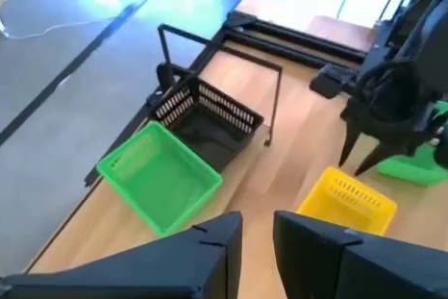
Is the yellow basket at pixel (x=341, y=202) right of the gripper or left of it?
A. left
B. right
B. right
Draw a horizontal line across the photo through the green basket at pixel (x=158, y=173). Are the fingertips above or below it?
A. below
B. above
A. below
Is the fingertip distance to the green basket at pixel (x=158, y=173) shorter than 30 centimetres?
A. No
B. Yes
A. No
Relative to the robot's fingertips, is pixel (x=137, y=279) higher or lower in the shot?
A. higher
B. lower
B. lower
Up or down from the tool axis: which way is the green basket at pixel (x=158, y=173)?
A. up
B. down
B. down
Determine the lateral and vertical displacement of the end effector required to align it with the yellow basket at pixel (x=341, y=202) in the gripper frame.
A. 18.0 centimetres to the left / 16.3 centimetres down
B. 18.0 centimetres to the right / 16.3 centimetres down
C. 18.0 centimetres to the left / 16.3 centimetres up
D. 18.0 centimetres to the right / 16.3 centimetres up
B. 18.0 centimetres to the right / 16.3 centimetres down
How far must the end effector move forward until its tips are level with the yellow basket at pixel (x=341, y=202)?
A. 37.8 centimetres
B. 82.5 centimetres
A. 37.8 centimetres
